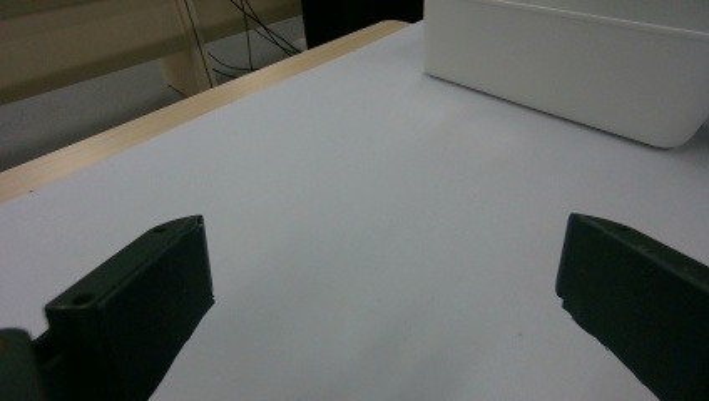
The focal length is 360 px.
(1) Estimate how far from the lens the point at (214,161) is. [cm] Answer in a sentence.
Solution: Along the camera's viewing axis, the point at (214,161) is 32.5 cm out.
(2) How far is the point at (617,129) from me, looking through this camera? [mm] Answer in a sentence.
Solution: From the lens, the point at (617,129) is about 319 mm away.
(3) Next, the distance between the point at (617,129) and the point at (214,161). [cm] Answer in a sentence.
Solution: A string stretched from the point at (617,129) to the point at (214,161) would measure 35.9 cm.
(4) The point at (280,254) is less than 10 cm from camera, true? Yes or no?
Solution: No.
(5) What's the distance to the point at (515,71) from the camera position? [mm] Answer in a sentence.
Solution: The z-distance from the camera to the point at (515,71) is 352 mm.
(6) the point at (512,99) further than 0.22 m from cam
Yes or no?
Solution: Yes.
